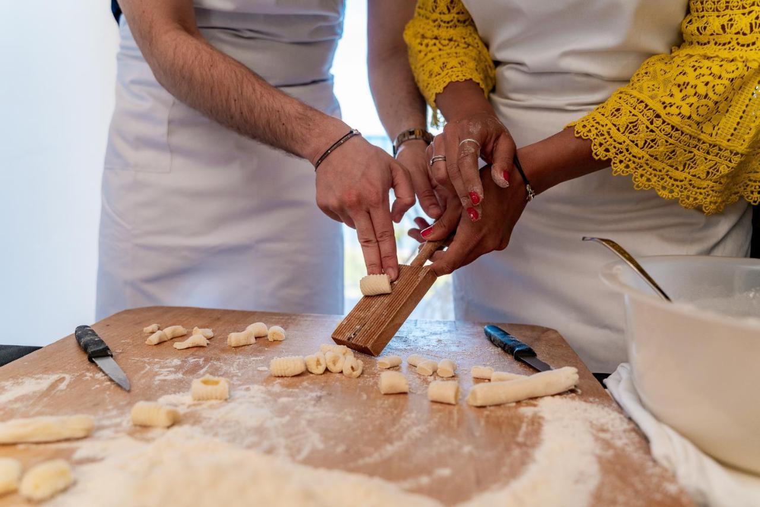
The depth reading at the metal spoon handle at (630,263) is 815 mm.
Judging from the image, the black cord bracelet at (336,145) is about 64 mm long.
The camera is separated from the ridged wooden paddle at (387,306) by 977 mm.
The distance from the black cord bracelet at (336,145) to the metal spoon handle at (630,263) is 381 mm.
